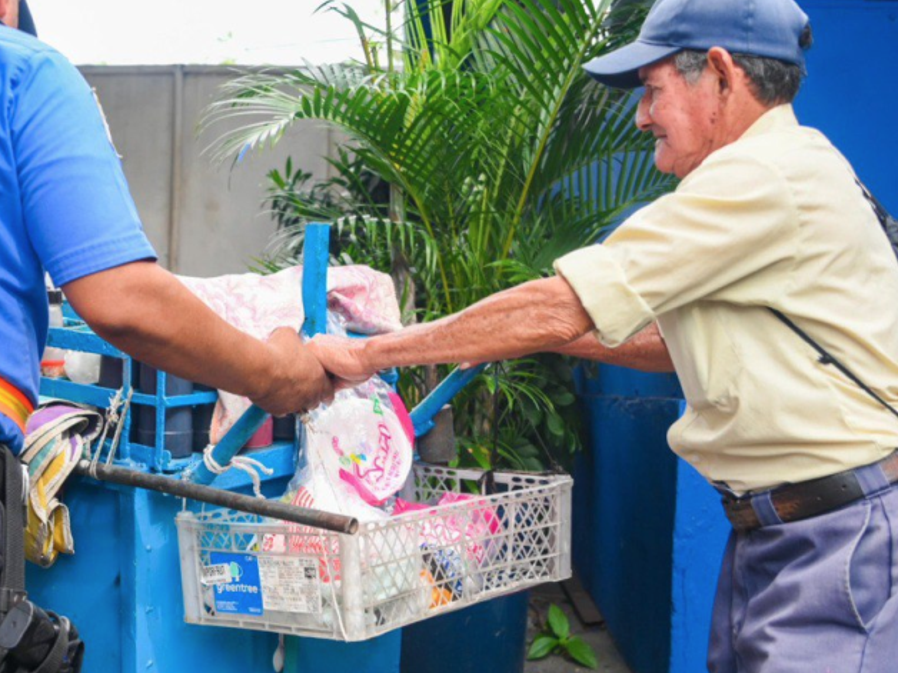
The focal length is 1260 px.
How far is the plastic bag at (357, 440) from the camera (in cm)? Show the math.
Endpoints: (370, 378), (370, 520)
Actual span ≈ 30.4 cm
Apparent span = 520 - 378 = 142 px
Depth = focal length × actual span / apparent span = 1260 × 30.4 / 142 = 269.7 cm
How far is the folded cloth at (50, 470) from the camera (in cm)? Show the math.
Endpoints: (70, 401), (33, 563)
Actual span ≈ 32.6 cm
Apparent span = √((70 - 33)² + (563 - 401)²) = 166 px
Depth = focal length × actual span / apparent span = 1260 × 32.6 / 166 = 247.4 cm
